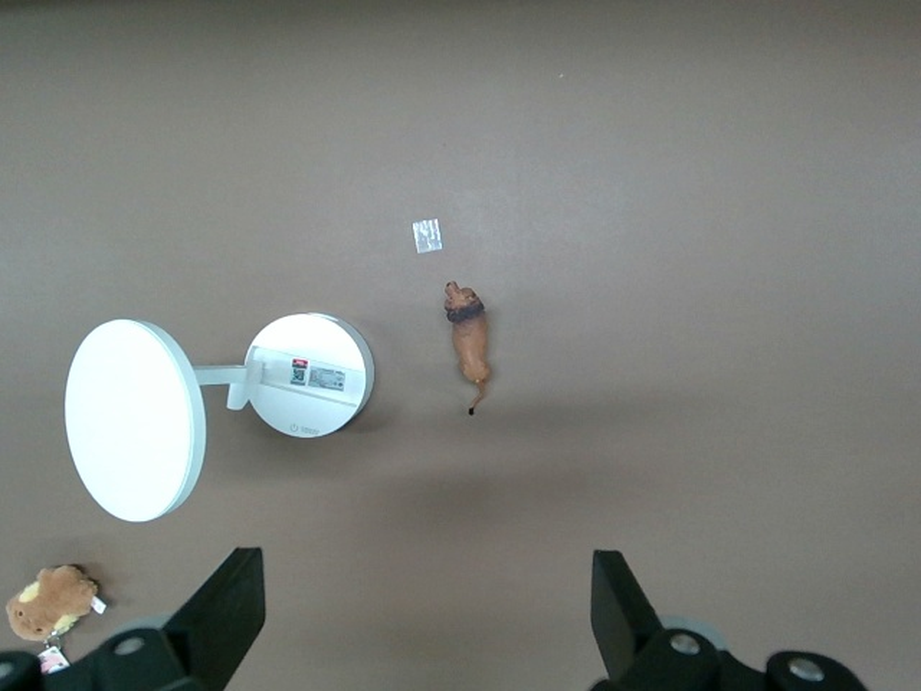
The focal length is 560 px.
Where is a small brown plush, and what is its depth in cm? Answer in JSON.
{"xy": [51, 602], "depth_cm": 56.5}
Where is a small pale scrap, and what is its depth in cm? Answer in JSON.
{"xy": [428, 236], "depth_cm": 54.1}
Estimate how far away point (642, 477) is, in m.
0.552
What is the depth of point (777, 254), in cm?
52.5
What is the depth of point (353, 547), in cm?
57.5
